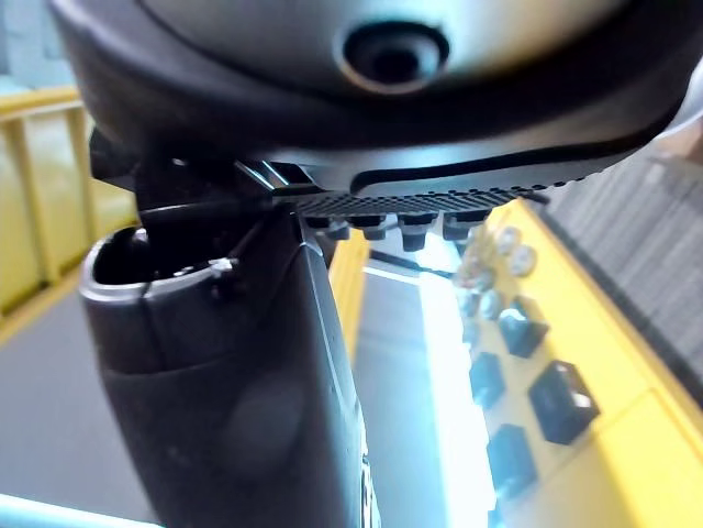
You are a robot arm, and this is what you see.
(1) What depth would a depth sensor at the camera report for the point at (348,380)?
Options: 9 centimeters | 7 centimeters | 5 centimeters
Solution: 9 centimeters
(2) Tell me how far into the scene the point at (141,292) sits, measured from the camera.
Options: 5 centimeters | 8 centimeters
Solution: 5 centimeters
(3) please estimate depth for the point at (87,75)
Options: 3 centimeters | 5 centimeters
Solution: 5 centimeters
(4) Tell me the distance from the camera to the point at (528,178).
Options: 22 centimeters | 12 centimeters | 6 centimeters | 42 centimeters
Solution: 6 centimeters
(5) is the camera less than 10 centimeters away from the point at (240,484)
Options: No | Yes
Solution: Yes
(6) What is the Euclidean distance between the point at (141,292) and the point at (252,509)?
Options: 5 centimeters | 9 centimeters
Solution: 5 centimeters
